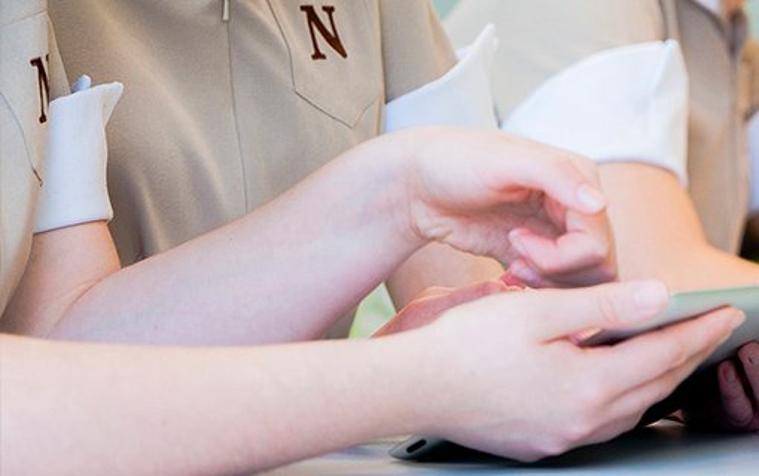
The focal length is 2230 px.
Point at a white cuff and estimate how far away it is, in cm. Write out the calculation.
Pixel: (615, 107)
Opposite edges: (505, 121), (686, 103)
Size in pixels = sqrt((686 - 505)**2 + (121 - 103)**2) = 182 px
True size ~ 14.0 cm
Distance = focal length * true size / size in pixels = 2230 * 14.0 / 182 = 171.5 cm
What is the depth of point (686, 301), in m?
1.01
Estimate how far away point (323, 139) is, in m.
1.41
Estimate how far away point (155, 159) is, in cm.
131.4
